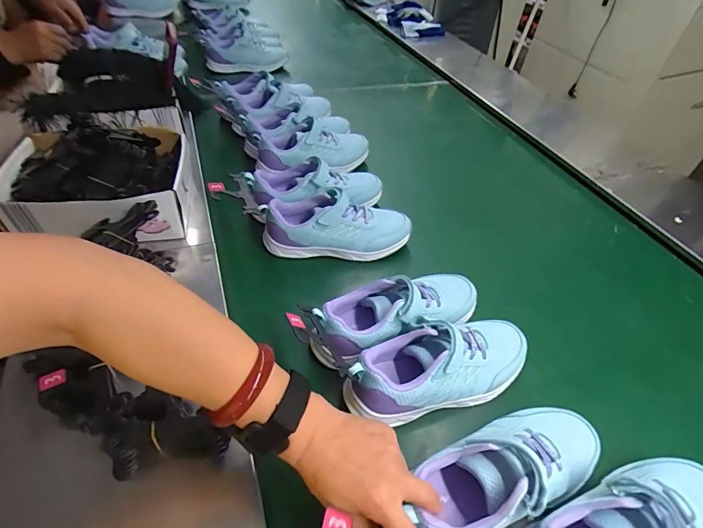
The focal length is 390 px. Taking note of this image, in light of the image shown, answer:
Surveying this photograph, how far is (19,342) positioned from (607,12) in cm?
213.0

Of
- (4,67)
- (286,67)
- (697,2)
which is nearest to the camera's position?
(4,67)

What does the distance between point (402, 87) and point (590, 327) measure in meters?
0.90

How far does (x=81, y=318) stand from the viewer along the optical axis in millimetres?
245

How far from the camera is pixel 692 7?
4.519 feet

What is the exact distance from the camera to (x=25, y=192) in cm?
53.8

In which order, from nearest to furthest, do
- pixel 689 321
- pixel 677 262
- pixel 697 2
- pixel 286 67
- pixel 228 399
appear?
pixel 228 399 → pixel 689 321 → pixel 677 262 → pixel 286 67 → pixel 697 2

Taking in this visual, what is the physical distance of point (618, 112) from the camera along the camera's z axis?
1626 mm

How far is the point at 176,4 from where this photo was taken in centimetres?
140.2

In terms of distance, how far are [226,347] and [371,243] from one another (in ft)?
1.24

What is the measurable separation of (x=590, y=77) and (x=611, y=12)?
0.797ft

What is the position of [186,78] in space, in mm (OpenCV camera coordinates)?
(-428, -478, 1004)

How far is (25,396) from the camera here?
41.6cm

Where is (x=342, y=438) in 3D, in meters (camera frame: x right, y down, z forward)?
(-0.007, 0.140, 0.313)

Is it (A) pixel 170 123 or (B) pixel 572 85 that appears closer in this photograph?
(A) pixel 170 123

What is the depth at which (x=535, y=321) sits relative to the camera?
2.033ft

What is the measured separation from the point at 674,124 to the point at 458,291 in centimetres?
188.9

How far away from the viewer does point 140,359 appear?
26.8cm

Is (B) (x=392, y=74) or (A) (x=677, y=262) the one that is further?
(B) (x=392, y=74)

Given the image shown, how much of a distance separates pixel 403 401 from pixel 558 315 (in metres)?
0.36

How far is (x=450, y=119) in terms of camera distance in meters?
1.09

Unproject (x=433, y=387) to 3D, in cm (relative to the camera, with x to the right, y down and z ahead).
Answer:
(9.0, 13.6, 42.7)

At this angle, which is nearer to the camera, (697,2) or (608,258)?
(608,258)
